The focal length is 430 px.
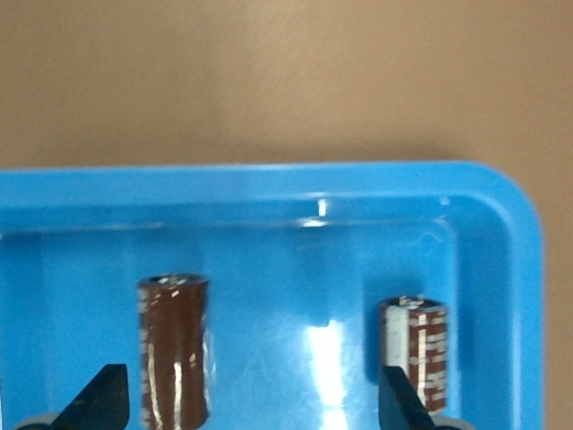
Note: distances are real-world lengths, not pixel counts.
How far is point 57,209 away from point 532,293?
196 mm

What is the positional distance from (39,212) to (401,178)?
0.470ft

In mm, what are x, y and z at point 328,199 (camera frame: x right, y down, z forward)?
(16, -6, 169)

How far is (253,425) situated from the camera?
19.8 cm

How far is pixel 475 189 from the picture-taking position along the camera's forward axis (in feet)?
0.570

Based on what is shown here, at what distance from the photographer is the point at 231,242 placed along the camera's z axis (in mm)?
196

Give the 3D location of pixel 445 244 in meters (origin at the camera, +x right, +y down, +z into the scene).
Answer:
(0.077, 0.014, 0.207)

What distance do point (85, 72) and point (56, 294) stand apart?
101 mm

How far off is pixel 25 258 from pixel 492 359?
0.213m

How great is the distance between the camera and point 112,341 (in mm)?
191

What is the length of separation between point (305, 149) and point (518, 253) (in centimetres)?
10.2

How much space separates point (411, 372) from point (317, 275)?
0.058 meters

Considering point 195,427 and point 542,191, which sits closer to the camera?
point 195,427

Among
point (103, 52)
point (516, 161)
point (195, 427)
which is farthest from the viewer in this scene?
point (516, 161)

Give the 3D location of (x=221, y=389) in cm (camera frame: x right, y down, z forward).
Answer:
(-3.0, 8.2, 19.6)

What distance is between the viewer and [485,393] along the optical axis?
0.635 feet

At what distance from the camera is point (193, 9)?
0.642ft

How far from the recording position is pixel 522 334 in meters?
0.179

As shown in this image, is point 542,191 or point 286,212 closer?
point 286,212

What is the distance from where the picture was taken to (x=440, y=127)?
0.208 meters

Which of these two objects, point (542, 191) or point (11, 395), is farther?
point (542, 191)

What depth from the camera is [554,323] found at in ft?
0.703

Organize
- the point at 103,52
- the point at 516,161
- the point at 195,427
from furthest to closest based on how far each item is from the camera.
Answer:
the point at 516,161 > the point at 103,52 > the point at 195,427
